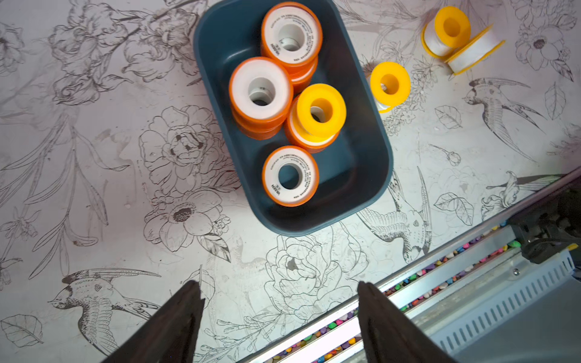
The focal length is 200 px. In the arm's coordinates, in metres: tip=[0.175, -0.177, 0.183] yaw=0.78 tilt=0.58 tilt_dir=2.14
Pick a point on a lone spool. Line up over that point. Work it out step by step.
Lone spool: pixel (390, 83)
Going straight down, the gripper lands at: (264, 232)
Offset right in the picture ≈ 0.173 m
Offset up in the picture ≈ 0.189 m
Picture right, in the arm's axes = (cos(yaw), sin(yaw)) = (cos(0.78), sin(0.78)) = (0.711, 0.703)
Picture up, in the arm's axes = (-sin(yaw), cos(yaw)) = (-0.703, 0.711)
Move = offset right × picture right + offset up × picture up = 0.173 × (0.711, 0.703) + 0.189 × (-0.703, 0.711) = (-0.010, 0.256) m
New position = tip + move = (0.175, -0.177) + (-0.010, 0.256) = (0.165, 0.079) m
Length of the move = √((-0.010)² + 0.256²) = 0.256 m
Lined up already (within 0.02 m)? 0.256 ≥ 0.02, so no
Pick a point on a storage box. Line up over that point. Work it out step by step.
Storage box: pixel (352, 188)
Going straight down, the gripper lands at: (264, 232)
Offset right in the picture ≈ 0.115 m
Offset up in the picture ≈ 0.054 m
Picture right, in the arm's axes = (cos(yaw), sin(yaw)) = (cos(0.78), sin(0.78)) = (0.711, 0.703)
Picture up, in the arm's axes = (-sin(yaw), cos(yaw)) = (-0.703, 0.711)
Move = offset right × picture right + offset up × picture up = 0.115 × (0.711, 0.703) + 0.054 × (-0.703, 0.711) = (0.044, 0.119) m
New position = tip + move = (0.175, -0.177) + (0.044, 0.119) = (0.219, -0.058) m
Length of the move = √(0.044² + 0.119²) = 0.127 m
Lined up already (within 0.02 m)? 0.127 ≥ 0.02, so no
